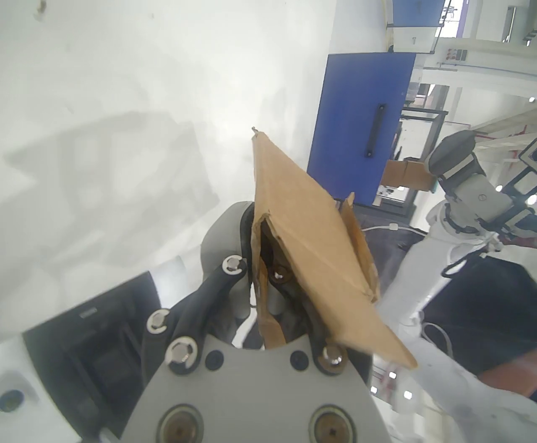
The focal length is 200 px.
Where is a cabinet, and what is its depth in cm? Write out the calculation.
Position in the image: (347, 126)
Edges: (339, 198), (372, 52)
Apparent size = sqrt((372 - 339)^2 + (198 - 52)^2) = 150 px
Real size ≈ 40.0 cm
Depth = focal length * real size / apparent size = 200 * 40.0 / 150 = 53.3 cm
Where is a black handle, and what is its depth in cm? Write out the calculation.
Position in the image: (374, 129)
Edges: (368, 157), (382, 103)
Apparent size = sqrt((382 - 368)^2 + (157 - 103)^2) = 56 px
Real size ≈ 14.1 cm
Depth = focal length * real size / apparent size = 200 * 14.1 / 56 = 50.4 cm
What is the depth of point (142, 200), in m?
0.19
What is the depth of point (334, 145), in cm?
60.4
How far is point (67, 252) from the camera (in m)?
0.15
